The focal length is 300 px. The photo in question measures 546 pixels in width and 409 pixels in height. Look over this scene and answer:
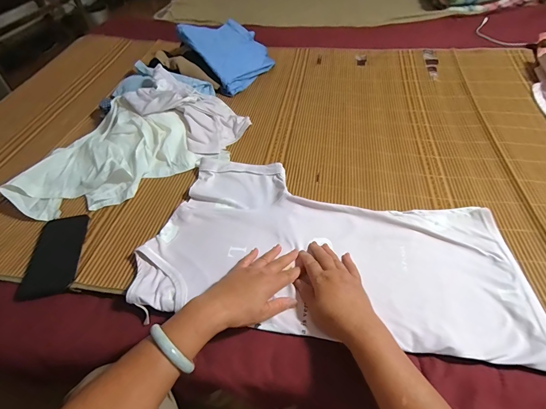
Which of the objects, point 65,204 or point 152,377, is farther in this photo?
point 65,204

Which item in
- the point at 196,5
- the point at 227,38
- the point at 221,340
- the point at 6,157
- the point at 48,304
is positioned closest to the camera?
the point at 221,340

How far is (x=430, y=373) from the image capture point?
1.315 ft

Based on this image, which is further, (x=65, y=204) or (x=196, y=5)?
(x=196, y=5)

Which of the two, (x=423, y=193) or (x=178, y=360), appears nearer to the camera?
(x=178, y=360)

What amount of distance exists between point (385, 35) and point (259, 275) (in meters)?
1.206

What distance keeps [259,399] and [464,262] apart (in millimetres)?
391

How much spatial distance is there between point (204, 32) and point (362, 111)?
1.807 feet

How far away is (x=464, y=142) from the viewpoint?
0.724m

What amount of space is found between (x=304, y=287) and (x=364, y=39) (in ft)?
3.739

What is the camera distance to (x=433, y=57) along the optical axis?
3.193ft

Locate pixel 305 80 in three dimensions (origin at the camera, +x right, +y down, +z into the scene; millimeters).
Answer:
(105, -396, 948)

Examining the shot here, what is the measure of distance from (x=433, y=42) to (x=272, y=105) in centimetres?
76.9

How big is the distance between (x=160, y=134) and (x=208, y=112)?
0.127m

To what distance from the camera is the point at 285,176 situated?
63.5 centimetres

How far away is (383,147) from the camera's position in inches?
28.34

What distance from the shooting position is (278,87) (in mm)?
921

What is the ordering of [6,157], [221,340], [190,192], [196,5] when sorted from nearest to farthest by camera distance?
[221,340] → [190,192] → [6,157] → [196,5]

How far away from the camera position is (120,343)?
1.422 feet

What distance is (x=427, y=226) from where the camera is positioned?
55.8cm

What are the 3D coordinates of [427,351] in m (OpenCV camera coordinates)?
(0.212, 0.203, 0.410)

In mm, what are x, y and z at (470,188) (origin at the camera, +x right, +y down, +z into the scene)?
(414, -34, 625)

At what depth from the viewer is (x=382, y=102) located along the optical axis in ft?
2.807
